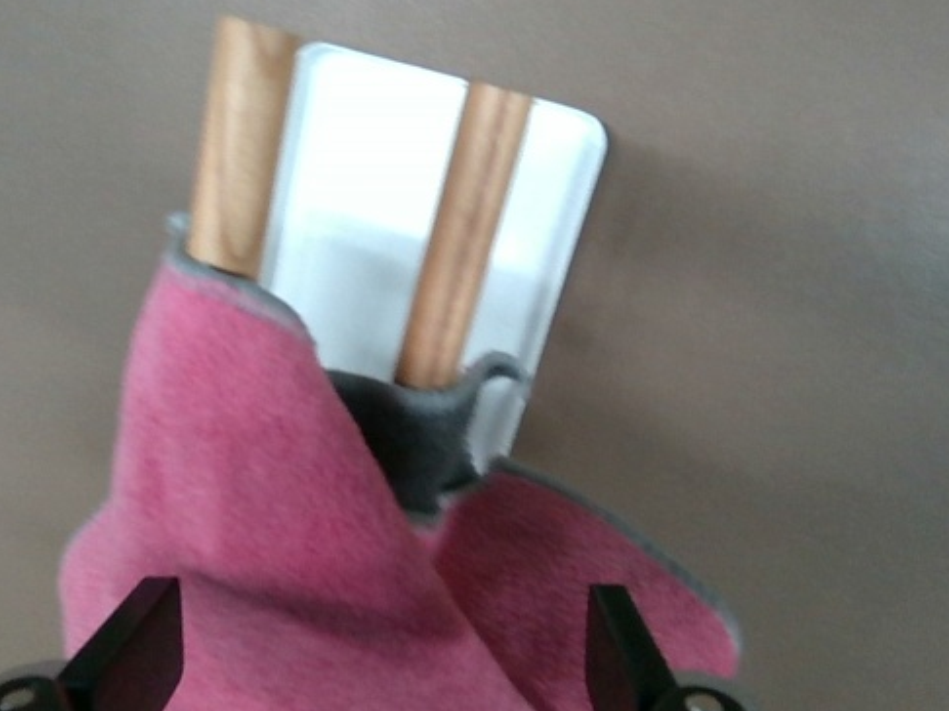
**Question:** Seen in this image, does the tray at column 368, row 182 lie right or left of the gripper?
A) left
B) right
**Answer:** A)

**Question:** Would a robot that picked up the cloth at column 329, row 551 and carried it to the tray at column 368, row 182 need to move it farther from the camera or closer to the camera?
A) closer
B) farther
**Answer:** B)

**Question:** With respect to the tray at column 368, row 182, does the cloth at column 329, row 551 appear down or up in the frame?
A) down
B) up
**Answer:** A)

